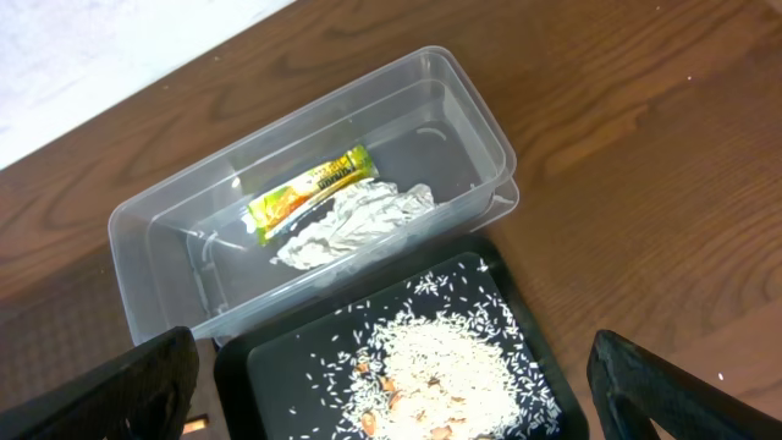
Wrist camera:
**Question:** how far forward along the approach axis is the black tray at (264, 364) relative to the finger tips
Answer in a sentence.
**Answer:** The forward distance from the fingertips along the gripper's axis to the black tray is 21.1 cm.

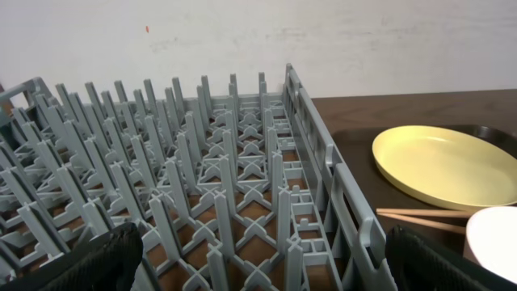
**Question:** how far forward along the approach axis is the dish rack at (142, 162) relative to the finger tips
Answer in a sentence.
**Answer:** The forward distance from the fingertips along the gripper's axis to the dish rack is 21.2 cm.

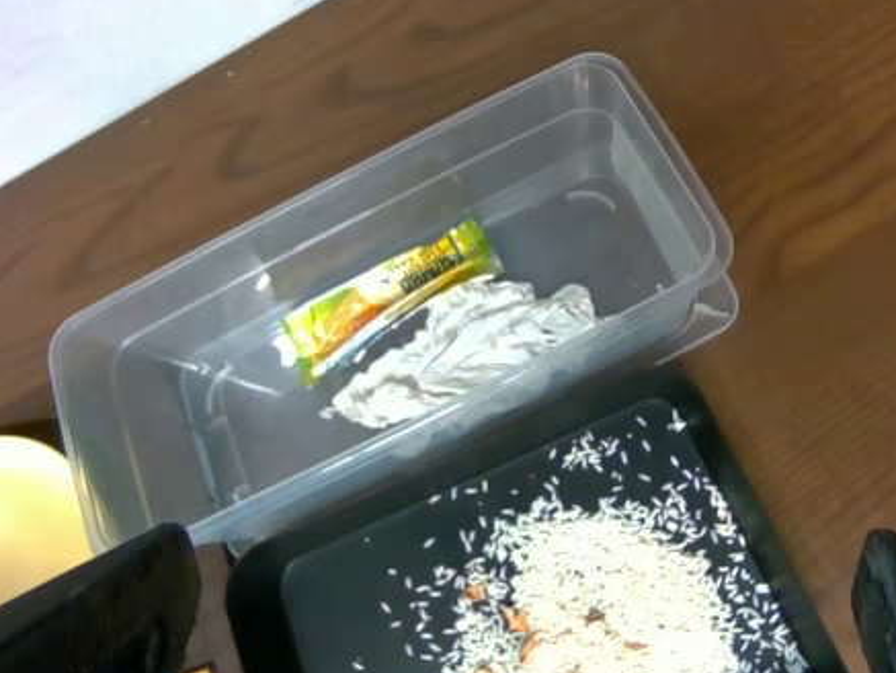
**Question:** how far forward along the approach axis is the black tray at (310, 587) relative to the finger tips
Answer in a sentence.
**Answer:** The forward distance from the fingertips along the gripper's axis to the black tray is 21.1 cm.

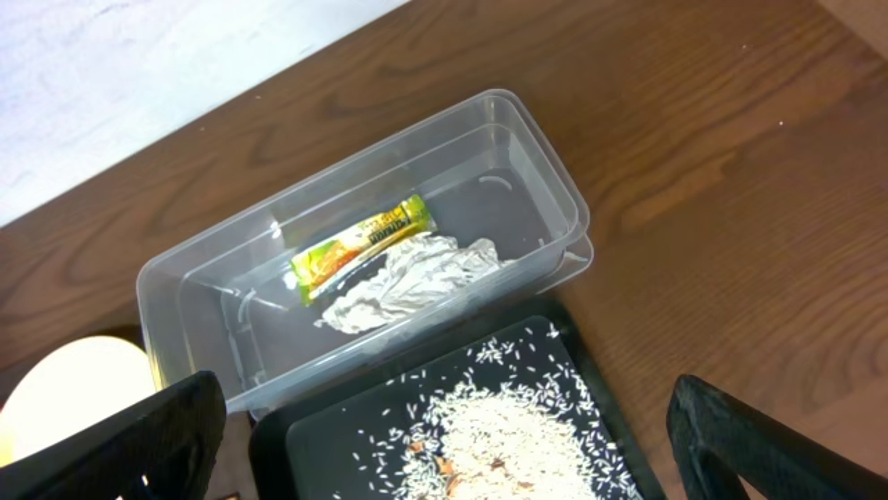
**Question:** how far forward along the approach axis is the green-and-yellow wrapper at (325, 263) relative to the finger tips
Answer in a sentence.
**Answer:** The forward distance from the fingertips along the gripper's axis to the green-and-yellow wrapper is 28.6 cm.

